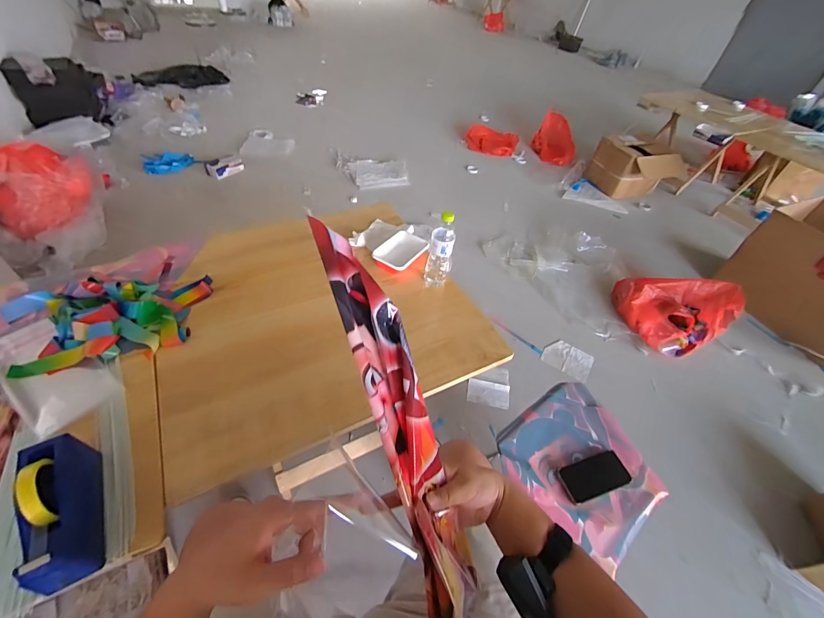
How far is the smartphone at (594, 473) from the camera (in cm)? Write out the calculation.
Opposite edges: (563, 489), (624, 465)
Real size across the view: about 15.8 cm
Apparent size = sqrt((624 - 563)^2 + (489 - 465)^2) = 66 px
Focal length: about 360 px
Depth = focal length * real size / apparent size = 360 * 15.8 / 66 = 86.2 cm
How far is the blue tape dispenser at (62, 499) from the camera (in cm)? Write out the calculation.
Opposite edges: (59, 435), (58, 591)
Real size across the view: about 26.3 cm
Apparent size = sqrt((59 - 58)^2 + (591 - 435)^2) = 156 px
Depth = focal length * real size / apparent size = 360 * 26.3 / 156 = 60.7 cm
